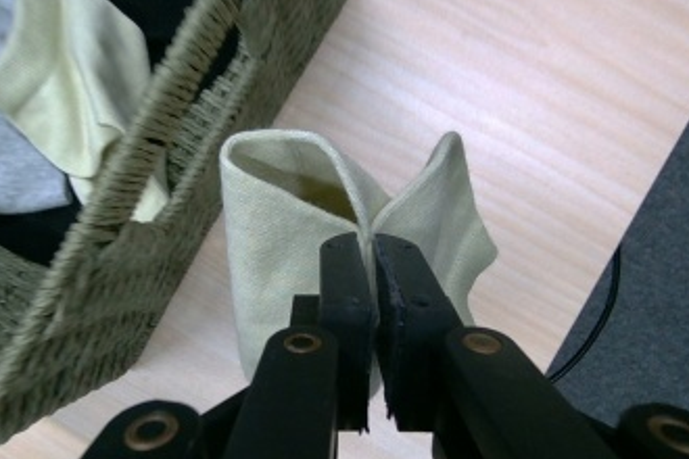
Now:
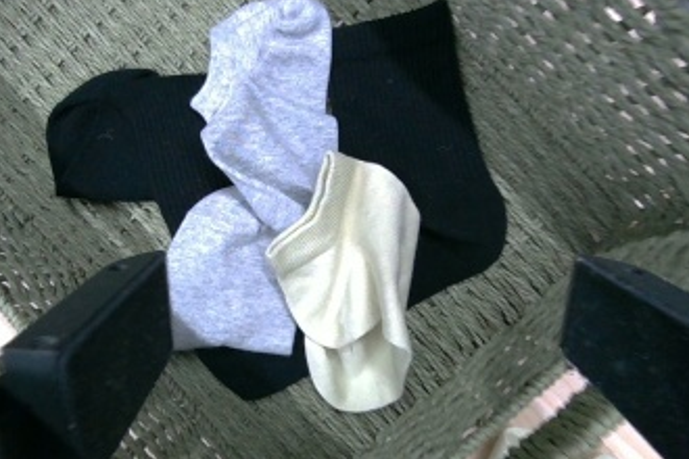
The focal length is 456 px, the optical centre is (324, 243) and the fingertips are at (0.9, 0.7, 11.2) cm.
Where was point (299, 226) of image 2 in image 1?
[3, 57]
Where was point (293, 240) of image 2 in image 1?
[0, 72]
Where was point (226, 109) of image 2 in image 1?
out of view
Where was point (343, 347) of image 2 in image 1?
[98, 170]
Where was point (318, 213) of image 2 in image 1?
[15, 39]
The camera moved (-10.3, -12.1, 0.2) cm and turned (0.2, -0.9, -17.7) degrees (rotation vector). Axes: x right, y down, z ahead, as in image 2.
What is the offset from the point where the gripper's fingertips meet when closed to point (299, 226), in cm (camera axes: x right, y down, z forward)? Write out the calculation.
Match in image 1: (3, 57)
Lens distortion: small
Without the rotation = (3, 57) rotated by (-0.2, 0.9, 17.7) degrees = (84, -26)
Shift in y = -26 - 226 = -252 px
Pixels from centre = -26 - 243 = -269 px
Depth = (focal length · move down - pixels from centre · move ahead) / shift = (456 · (-12.1) - (-269) · 0.2) / (-252) = (-5517.6 - (-53.8)) / (-252) = -5463.8 / (-252) = 21.7 cm
Right of the camera = (x - centre x) · depth / focal length = (299 - 324) · 21.7 / 456 = -1.2 cm
Down from the camera = (y - centre y) · depth / focal length = (226 - 243) · 21.7 / 456 = -0.8 cm
Offset = (right, down, depth) - fingertips = (-1.2, -0.8, 21.7) - (0.9, 0.7, 11.2) = (-2.1, -1.5, 10.5) cm
Would the fingertips close on that exact spot? no
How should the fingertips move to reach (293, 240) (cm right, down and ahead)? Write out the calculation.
Match in image 1: (0, 72)
Lens distortion: small
Without the rotation = (0, 72) rotated by (-0.2, 0.9, 17.7) degrees = (77, -13)
Shift in y = -13 - 240 = -253 px
Pixels from centre = -13 - 243 = -256 px
Depth = (focal length · move down - pixels from centre · move ahead) / shift = (456 · (-12.1) - (-256) · 0.2) / (-253) = (-5517.6 - (-51.2)) / (-253) = -5466.4 / (-253) = 21.6 cm
Right of the camera = (x - centre x) · depth / focal length = (293 - 324) · 21.6 / 456 = -1.5 cm
Down from the camera = (y - centre y) · depth / focal length = (240 - 243) · 21.6 / 456 = -0.1 cm
Offset = (right, down, depth) - fingertips = (-1.5, -0.1, 21.6) - (0.9, 0.7, 11.2) = (-2.4, -0.8, 10.4) cm
Would the fingertips close on that exact spot? no
